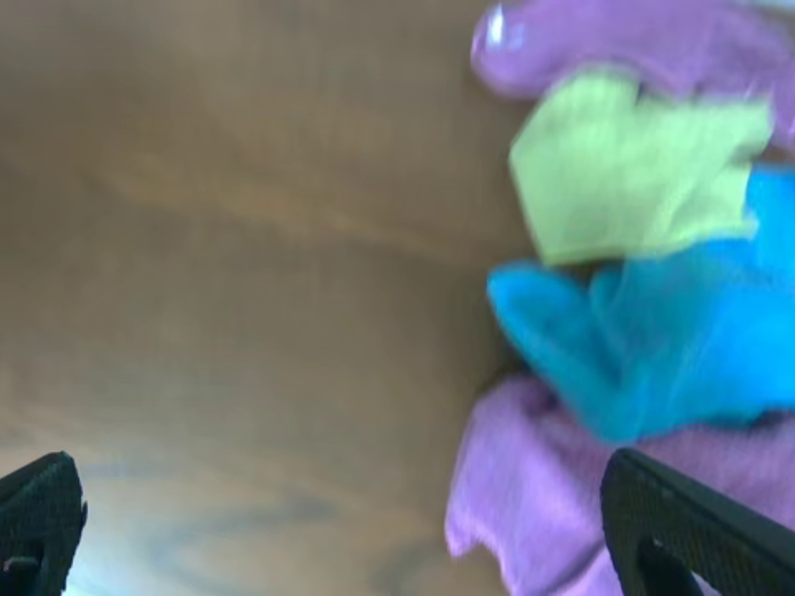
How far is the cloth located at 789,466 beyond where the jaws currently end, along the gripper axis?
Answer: 0.180 m
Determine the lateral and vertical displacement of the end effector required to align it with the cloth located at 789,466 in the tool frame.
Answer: right 0.274 m, down 0.156 m
